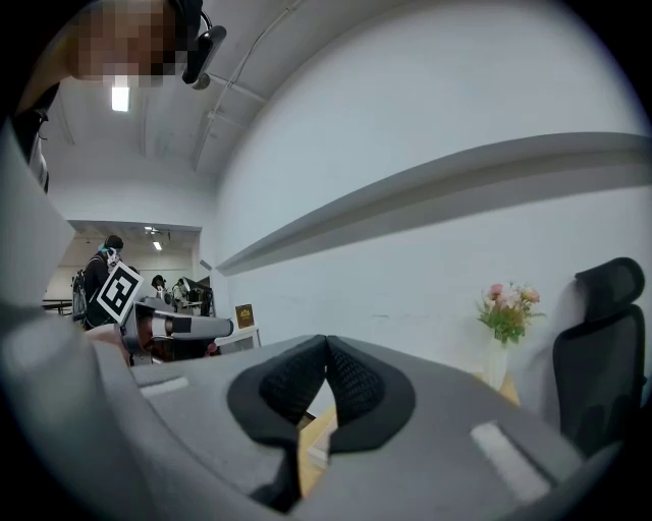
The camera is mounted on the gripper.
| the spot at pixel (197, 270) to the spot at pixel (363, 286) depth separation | 3.85 m |
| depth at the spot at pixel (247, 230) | 1.22 m |
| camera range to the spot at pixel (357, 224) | 0.74 m |
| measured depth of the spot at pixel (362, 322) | 0.71 m |
